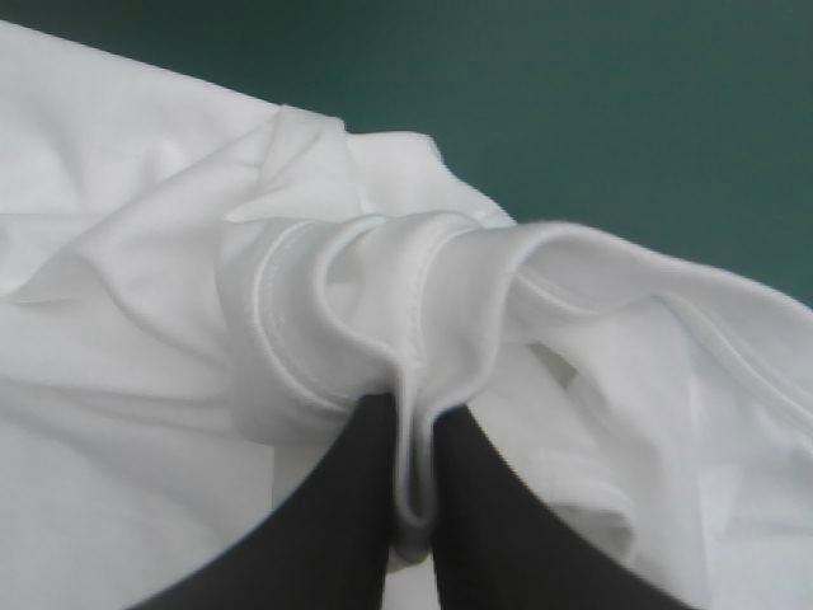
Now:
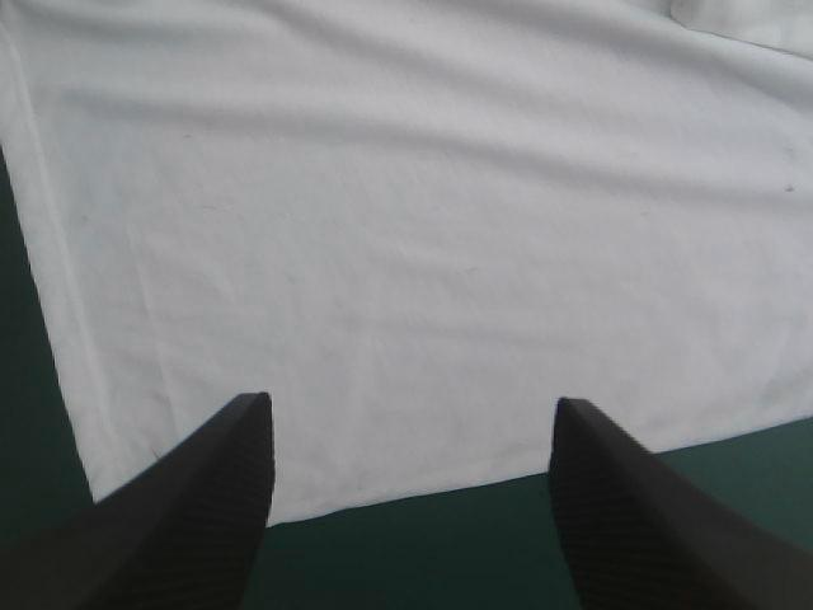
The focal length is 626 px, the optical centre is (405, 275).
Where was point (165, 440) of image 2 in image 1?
out of view
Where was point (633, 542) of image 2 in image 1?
on the gripper
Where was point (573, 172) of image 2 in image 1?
out of view
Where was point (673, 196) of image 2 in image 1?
out of view
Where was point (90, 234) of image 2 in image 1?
out of view
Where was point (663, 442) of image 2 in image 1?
out of view
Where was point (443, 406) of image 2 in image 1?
out of view
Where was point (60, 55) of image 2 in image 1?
out of view
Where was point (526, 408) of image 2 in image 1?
out of view
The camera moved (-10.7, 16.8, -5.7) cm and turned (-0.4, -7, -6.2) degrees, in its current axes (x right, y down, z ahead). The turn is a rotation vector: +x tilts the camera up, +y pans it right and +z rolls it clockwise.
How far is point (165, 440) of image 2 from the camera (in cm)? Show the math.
Same point in image 1: out of view, so can't triangulate
Estimated depth: about 30.3 cm
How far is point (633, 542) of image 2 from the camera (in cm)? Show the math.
Same point in image 1: it moves with the camera, so can't triangulate
Estimated depth: about 8.4 cm
